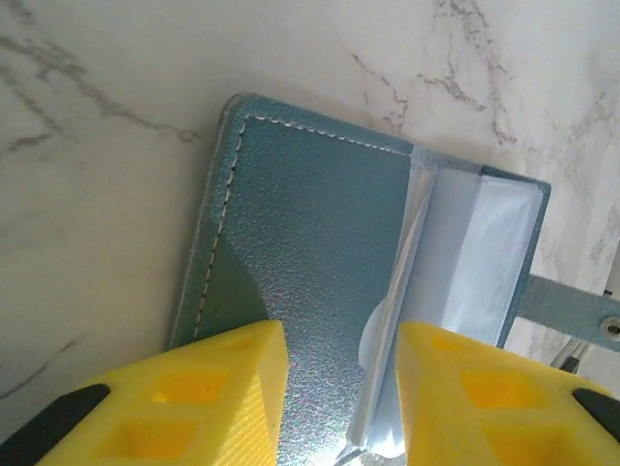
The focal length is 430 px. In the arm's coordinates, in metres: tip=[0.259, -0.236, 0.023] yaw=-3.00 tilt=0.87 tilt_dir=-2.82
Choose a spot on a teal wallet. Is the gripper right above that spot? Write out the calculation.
Teal wallet: pixel (303, 233)
Spot straight below the gripper: (310, 326)
Error right in the image ~ -0.002 m
Error up in the image ~ 0.023 m
Image right, in the arm's axes = (cos(yaw), sin(yaw)) = (cos(-3.00), sin(-3.00)) = (-0.990, -0.141)
Image up, in the arm's axes = (-sin(yaw), cos(yaw)) = (0.141, -0.990)
Move = error right * image right + error up * image up = -0.002 * (-0.990, -0.141) + 0.023 * (0.141, -0.990) = (0.005, -0.022) m
Target = tip + move = (0.259, -0.236) + (0.005, -0.022) = (0.264, -0.258) m
Distance to move = sqrt(0.005**2 + (-0.022)**2) = 0.023 m
Lined up (within 0.02 m)? 0.023 >= 0.02, so no
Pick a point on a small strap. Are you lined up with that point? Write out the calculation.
Small strap: pixel (586, 316)
Spot straight below the gripper: (310, 326)
Error right in the image ~ 0.117 m
Error up in the image ~ -0.042 m, ignoring height (the point only appears above the landing spot because of the viewpoint)
Image right, in the arm's axes = (cos(yaw), sin(yaw)) = (cos(-3.00), sin(-3.00)) = (-0.990, -0.141)
Image up, in the arm's axes = (-sin(yaw), cos(yaw)) = (0.141, -0.990)
Move = error right * image right + error up * image up = 0.117 * (-0.990, -0.141) + (-0.042) * (0.141, -0.990) = (-0.122, 0.025) m
Target = tip + move = (0.259, -0.236) + (-0.122, 0.025) = (0.137, -0.211) m
Distance to move = sqrt((-0.122)**2 + 0.025**2) = 0.125 m
Lined up (within 0.02 m)? 0.125 >= 0.02, so no
